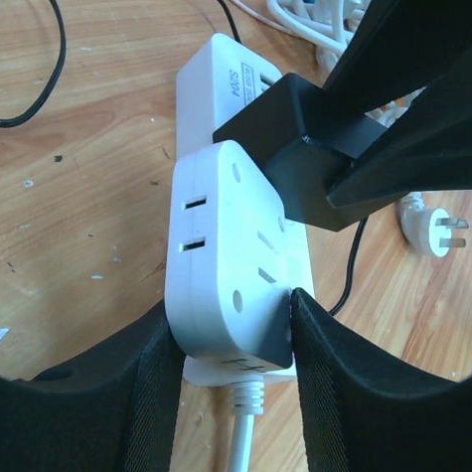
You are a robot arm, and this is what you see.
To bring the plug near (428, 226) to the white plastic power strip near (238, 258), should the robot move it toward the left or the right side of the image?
left
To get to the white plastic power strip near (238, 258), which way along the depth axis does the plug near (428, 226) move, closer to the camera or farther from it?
closer
